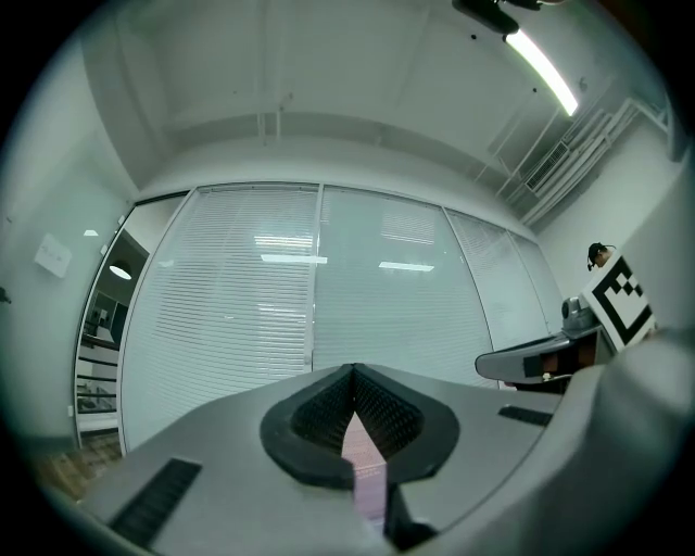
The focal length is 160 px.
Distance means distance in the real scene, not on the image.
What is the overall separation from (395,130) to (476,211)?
1356 mm

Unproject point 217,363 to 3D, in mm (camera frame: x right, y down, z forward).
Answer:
(-570, 355, 539)

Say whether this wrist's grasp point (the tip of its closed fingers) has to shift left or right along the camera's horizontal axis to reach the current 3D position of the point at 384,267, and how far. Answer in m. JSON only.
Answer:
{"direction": "right", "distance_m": 0.180}

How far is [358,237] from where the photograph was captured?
38.15 inches

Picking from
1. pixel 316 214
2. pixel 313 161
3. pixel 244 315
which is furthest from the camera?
pixel 313 161

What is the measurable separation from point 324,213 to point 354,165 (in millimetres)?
770

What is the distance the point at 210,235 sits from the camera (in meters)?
0.808

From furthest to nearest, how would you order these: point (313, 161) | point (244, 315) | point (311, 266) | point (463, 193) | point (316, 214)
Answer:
point (463, 193)
point (313, 161)
point (316, 214)
point (311, 266)
point (244, 315)

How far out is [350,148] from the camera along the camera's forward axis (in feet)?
5.034

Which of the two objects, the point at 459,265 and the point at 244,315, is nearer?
the point at 244,315

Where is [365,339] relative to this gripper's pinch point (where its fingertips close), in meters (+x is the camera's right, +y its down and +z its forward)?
(0.055, 0.213, 0.601)

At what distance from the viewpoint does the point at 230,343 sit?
0.590 meters

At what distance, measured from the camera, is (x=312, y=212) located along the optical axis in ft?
3.336

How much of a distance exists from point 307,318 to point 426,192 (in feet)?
5.027

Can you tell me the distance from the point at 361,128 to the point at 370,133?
0.430ft

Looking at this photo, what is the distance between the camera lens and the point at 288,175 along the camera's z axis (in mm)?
1143

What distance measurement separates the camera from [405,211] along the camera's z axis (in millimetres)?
1181

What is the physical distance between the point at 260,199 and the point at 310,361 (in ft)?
3.606

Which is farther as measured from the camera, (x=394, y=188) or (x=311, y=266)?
(x=394, y=188)

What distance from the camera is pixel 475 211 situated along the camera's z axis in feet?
4.852

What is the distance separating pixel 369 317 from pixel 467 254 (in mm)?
961

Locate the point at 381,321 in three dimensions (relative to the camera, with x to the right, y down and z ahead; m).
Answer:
(0.145, 0.199, 0.761)

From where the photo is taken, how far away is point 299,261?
2.731ft

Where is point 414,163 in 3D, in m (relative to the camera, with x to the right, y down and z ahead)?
(0.760, -1.418, 1.660)

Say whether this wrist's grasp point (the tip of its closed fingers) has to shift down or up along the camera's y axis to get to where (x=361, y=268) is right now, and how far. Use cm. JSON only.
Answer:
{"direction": "up", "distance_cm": 11.6}

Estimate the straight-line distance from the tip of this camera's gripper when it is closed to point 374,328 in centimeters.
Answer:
66.1

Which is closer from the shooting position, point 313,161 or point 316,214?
point 316,214
